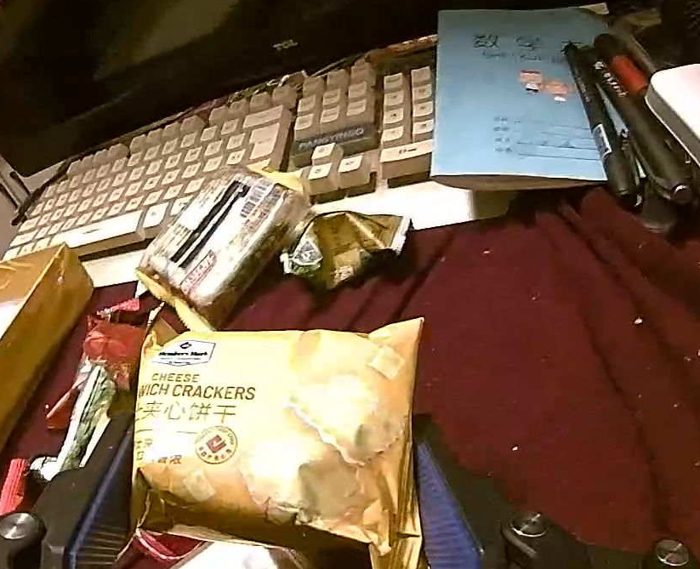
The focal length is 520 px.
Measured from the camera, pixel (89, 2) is 34.2 cm away.
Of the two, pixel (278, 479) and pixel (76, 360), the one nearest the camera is pixel (278, 479).
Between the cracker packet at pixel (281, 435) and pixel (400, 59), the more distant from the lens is pixel (400, 59).
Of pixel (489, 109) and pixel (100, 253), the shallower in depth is pixel (489, 109).
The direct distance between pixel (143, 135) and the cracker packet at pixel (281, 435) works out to 39.7 cm.
